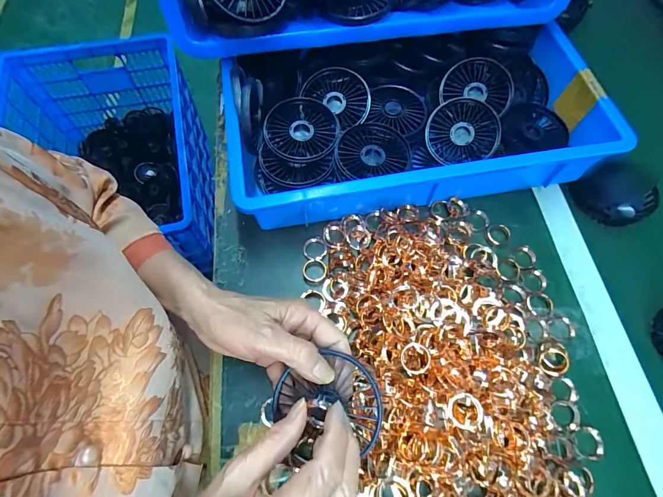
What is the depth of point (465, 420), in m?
0.299
